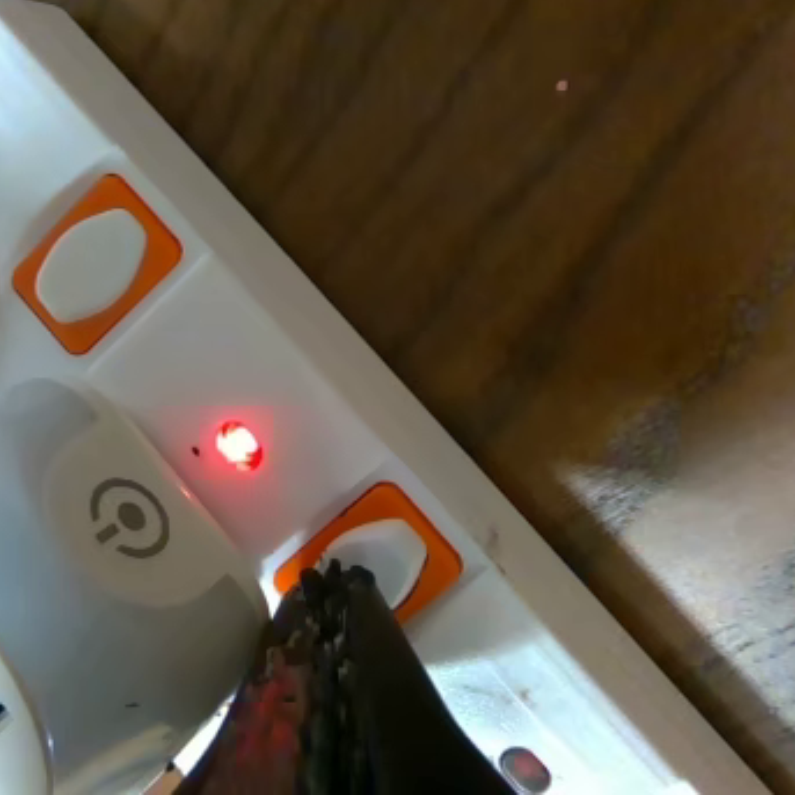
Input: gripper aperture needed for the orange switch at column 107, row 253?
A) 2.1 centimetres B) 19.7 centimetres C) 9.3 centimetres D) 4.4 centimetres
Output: A
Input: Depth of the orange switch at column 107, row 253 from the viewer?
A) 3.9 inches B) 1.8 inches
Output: A
